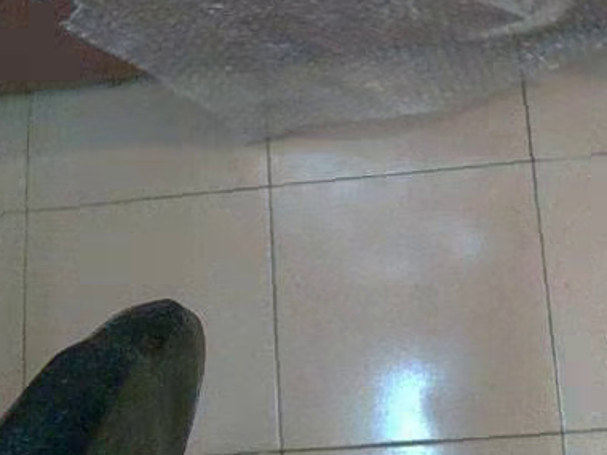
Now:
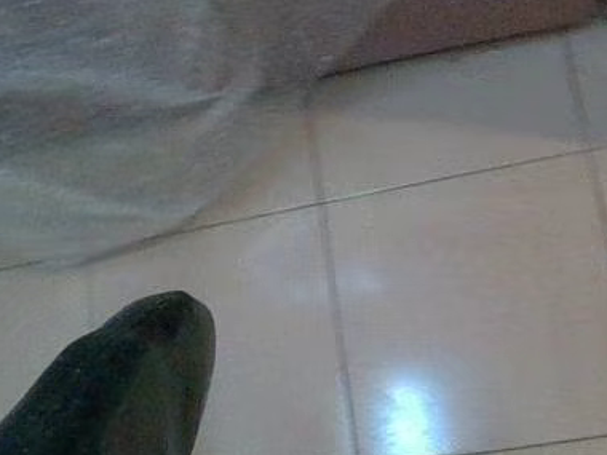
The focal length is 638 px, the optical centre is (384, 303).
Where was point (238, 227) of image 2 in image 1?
[441, 175]
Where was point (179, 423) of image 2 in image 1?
on the gripper
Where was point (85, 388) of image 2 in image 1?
on the gripper
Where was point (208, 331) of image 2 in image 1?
on the gripper
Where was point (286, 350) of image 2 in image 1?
[489, 305]
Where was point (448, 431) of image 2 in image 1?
out of view
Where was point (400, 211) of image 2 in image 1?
out of view
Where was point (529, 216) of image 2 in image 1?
out of view
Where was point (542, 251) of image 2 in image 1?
out of view
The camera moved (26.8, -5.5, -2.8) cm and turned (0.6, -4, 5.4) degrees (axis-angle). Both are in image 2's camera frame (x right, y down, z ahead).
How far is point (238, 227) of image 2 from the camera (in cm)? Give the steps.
Match in image 1: (441, 175)
Lens distortion: small
Without the rotation = (441, 175) rotated by (-0.6, 4, -5.4) degrees = (474, 174)
Parallax in x = 474 - 238 = 236 px
Pixels from centre = 474 - 384 = 90 px
Depth = (focal length * move right - pixels from centre * move ahead) / parallax = (638 * 26.8 - 90 * (-2.8)) / 236 = (17098.4 - (-252)) / 236 = 17350.4 / 236 = 73.5 cm
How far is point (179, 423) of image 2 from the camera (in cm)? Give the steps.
Match in image 1: it moves with the camera, so can't triangulate
Depth by eye ~ 8.9 cm
